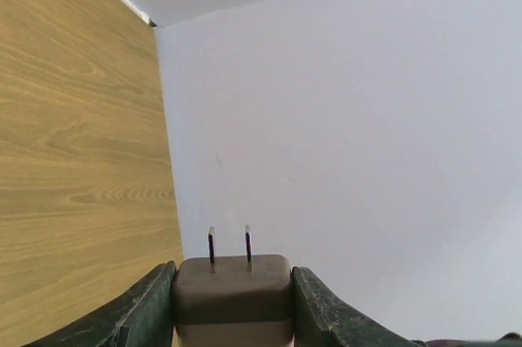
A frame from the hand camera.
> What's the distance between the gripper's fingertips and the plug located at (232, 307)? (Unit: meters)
Roughly 0.022 m.
